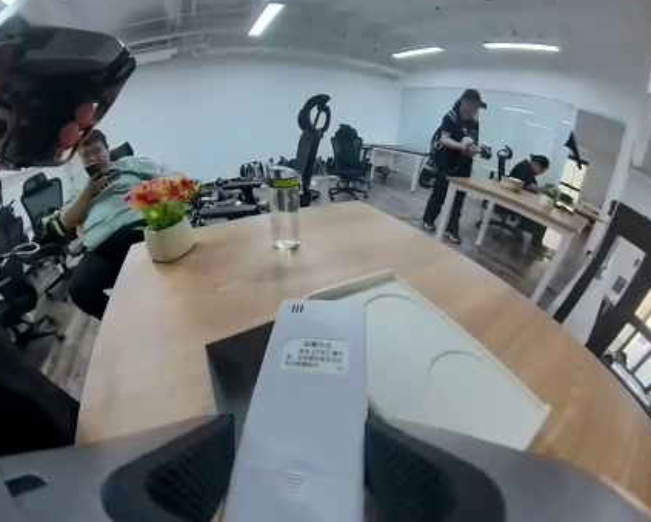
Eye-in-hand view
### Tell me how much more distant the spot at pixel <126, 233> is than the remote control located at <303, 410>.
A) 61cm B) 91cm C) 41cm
B

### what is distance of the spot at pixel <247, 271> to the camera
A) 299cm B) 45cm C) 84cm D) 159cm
B

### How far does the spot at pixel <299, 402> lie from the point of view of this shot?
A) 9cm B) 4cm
A

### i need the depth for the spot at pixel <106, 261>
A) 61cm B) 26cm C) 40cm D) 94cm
D

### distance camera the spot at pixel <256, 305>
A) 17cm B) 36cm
B

